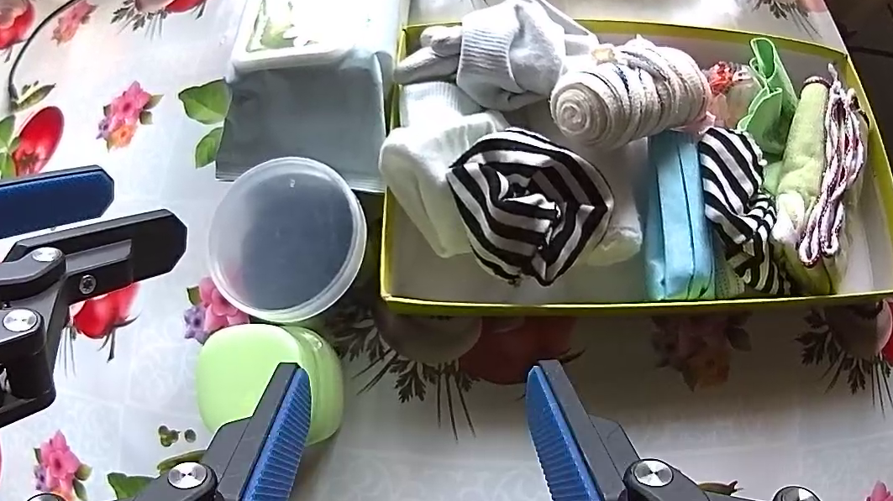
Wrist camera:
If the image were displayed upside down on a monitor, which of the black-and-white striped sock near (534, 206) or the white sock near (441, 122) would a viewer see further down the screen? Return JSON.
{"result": "the white sock"}
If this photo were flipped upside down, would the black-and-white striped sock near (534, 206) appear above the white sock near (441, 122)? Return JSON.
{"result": "yes"}
